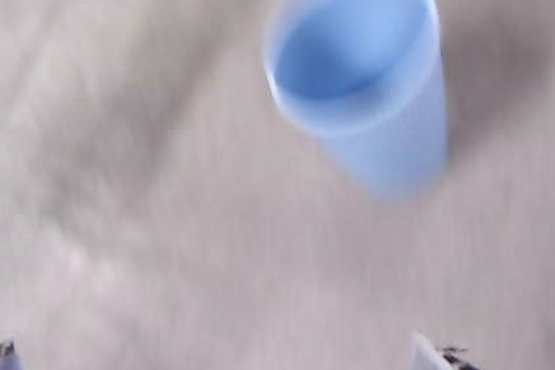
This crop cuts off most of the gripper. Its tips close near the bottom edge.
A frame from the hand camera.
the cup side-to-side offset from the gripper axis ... right by 78 millimetres
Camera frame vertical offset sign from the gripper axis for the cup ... up
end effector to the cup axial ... 240 millimetres
